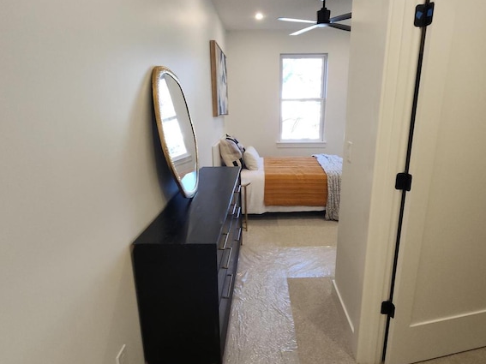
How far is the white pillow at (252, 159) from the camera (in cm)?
383.2
